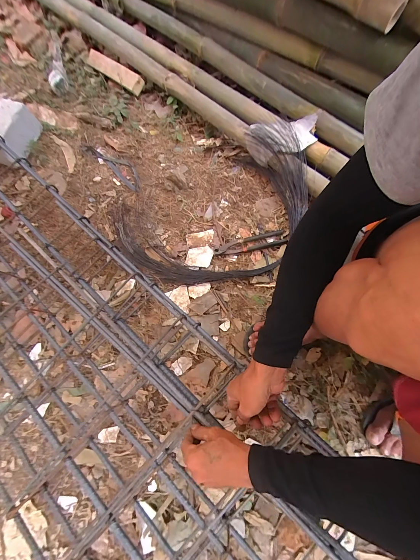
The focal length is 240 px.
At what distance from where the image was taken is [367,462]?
29.7 cm

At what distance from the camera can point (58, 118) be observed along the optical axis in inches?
33.62

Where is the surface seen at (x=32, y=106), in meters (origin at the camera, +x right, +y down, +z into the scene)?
(-0.621, -0.607, 0.849)

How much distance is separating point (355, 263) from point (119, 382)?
59.5 centimetres

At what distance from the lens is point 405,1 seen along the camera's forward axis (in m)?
0.49

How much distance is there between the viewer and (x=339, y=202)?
33.9 cm

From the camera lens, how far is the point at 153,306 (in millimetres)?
678

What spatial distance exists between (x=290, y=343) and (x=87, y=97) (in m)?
1.06

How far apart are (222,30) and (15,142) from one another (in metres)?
0.76

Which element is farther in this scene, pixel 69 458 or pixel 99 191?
pixel 99 191

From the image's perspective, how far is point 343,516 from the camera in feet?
0.87

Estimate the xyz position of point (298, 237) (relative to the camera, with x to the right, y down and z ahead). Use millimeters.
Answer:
(136, -64, 368)

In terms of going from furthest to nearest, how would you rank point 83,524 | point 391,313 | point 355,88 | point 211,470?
point 355,88
point 83,524
point 211,470
point 391,313

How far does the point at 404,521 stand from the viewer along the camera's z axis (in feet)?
0.80

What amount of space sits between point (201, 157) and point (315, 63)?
39.7 cm

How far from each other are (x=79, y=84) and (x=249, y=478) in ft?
4.29

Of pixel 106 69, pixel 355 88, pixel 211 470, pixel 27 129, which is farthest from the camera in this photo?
pixel 106 69

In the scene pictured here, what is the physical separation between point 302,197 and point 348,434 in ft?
2.04

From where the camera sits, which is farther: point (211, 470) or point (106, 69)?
point (106, 69)

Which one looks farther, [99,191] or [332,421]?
[99,191]

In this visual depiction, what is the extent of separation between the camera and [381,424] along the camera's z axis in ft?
1.74

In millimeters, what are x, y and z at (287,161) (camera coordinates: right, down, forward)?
(226, -342, 705)

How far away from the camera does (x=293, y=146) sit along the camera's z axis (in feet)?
2.23
